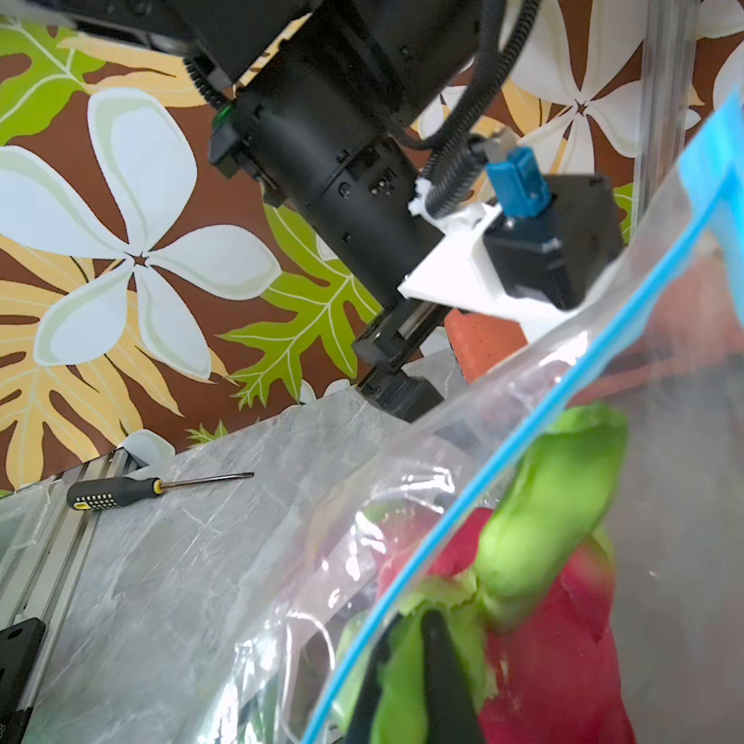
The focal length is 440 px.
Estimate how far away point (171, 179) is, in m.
0.41
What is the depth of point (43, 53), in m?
0.34
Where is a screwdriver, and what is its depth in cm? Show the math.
Position in the image: (105, 493)
Endpoints: (66, 498), (254, 475)
Size in the image = sqrt((254 - 66)^2 + (498 - 475)^2) = 189 px
Physical size: about 19.3 cm
Distance from the camera = focal length * physical size / size in the image = 440 * 19.3 / 189 = 44.9 cm
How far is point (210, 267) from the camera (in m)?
0.46
